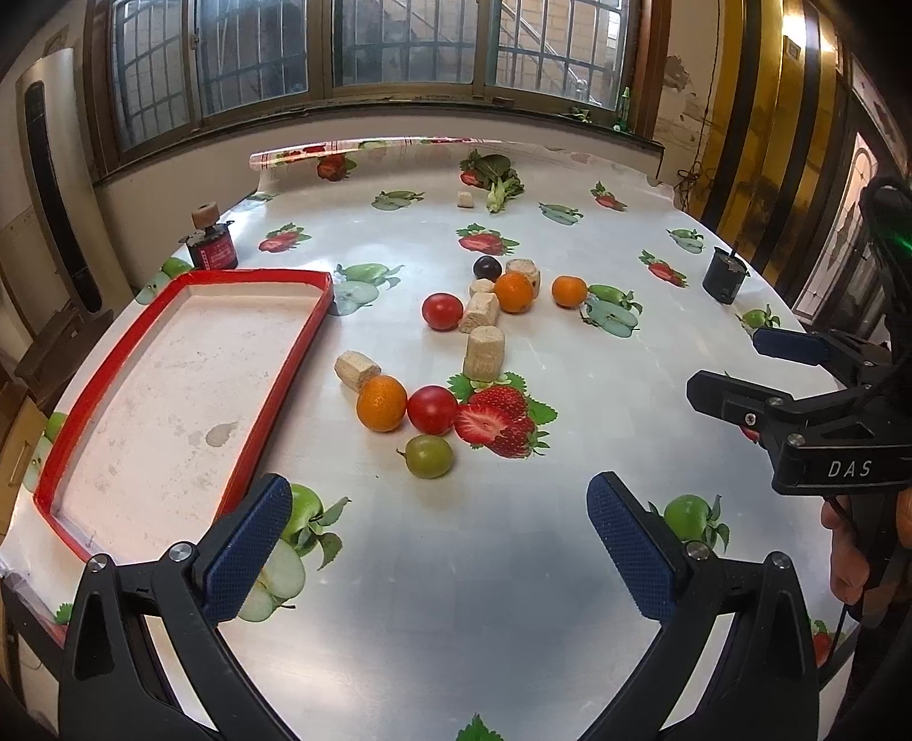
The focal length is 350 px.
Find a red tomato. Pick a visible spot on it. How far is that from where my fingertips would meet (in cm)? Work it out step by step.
Where the fingertips would meet: pixel (437, 465), depth ≈ 13.1 cm
Red tomato: pixel (432, 407), depth ≈ 21.4 cm
Ahead = object depth - fingertip depth = 21.4 - 13.1 = 8.3 cm
Right of the fingertips ≈ -0.3 cm
Down from the fingertips ≈ -1.4 cm
Distance = √(ahead² + right² + down²) = √(8.3² + (-0.3)² + (-1.4)²) = 8.4 cm
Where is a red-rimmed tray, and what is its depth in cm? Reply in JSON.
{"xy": [235, 379], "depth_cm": 25.1}
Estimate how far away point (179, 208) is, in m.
1.23
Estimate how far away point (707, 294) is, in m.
0.39
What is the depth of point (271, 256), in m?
0.39
